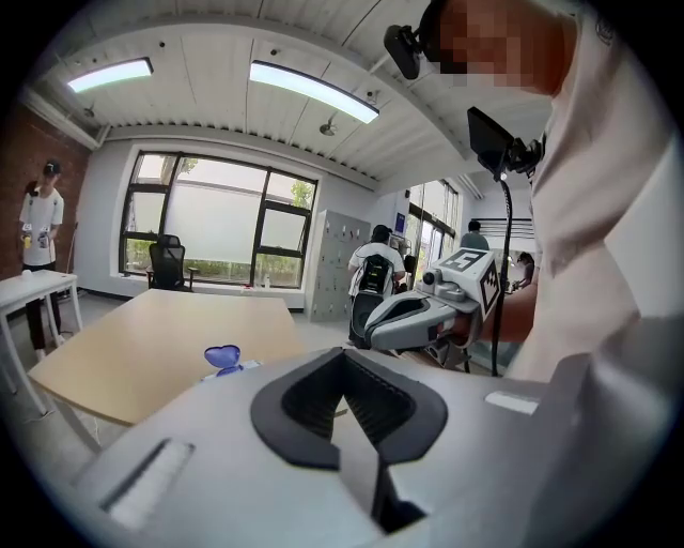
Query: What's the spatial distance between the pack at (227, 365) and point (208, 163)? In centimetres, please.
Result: 357.4 centimetres
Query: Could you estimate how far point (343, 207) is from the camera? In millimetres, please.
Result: 3244 millimetres
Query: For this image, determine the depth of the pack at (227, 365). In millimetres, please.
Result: 380 millimetres
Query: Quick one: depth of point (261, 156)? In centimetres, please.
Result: 229.9 centimetres
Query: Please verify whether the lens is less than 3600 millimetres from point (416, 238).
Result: no
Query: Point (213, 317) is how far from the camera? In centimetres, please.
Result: 70.5 centimetres
